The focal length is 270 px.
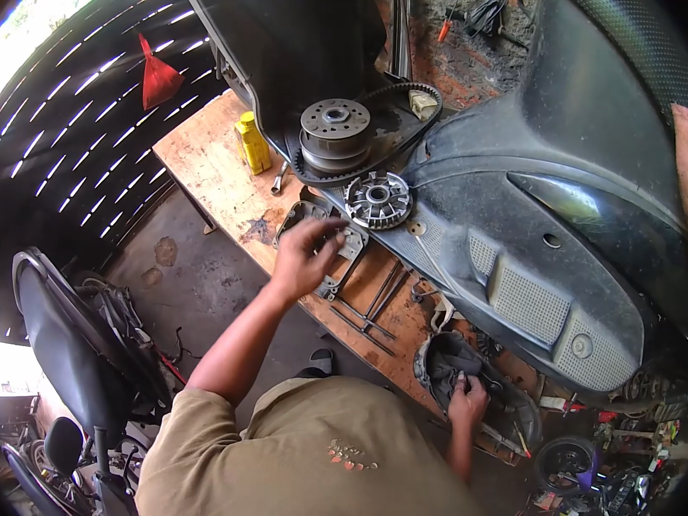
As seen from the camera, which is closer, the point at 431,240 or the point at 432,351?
the point at 431,240

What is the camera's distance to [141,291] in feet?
4.018

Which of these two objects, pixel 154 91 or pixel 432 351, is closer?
pixel 432 351

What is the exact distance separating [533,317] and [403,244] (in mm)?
204

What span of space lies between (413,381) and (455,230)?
423 millimetres

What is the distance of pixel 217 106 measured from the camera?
77.3 centimetres

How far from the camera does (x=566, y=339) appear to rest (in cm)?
20.8

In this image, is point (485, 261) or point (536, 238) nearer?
point (536, 238)

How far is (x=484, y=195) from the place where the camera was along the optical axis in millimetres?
269

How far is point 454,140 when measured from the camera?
0.307 metres

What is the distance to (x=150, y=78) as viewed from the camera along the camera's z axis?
2.324 feet

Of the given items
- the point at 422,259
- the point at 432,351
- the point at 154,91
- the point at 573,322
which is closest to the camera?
the point at 573,322

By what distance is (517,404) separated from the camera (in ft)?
1.748

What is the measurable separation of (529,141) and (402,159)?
0.264 m

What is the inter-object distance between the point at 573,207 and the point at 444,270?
0.186 m

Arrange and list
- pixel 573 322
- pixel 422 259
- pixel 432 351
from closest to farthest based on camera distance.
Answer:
pixel 573 322 < pixel 422 259 < pixel 432 351

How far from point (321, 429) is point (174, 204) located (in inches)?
63.15

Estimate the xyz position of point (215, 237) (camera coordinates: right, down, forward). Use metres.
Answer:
(-0.720, -0.114, 1.366)

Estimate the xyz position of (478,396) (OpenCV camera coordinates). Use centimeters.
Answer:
(26.3, 26.7, 41.6)

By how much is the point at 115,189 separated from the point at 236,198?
110.9 cm

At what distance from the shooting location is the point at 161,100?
0.870m

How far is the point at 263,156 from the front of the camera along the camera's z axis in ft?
2.108

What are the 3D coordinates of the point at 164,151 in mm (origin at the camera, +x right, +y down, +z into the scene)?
(-596, -360, 685)
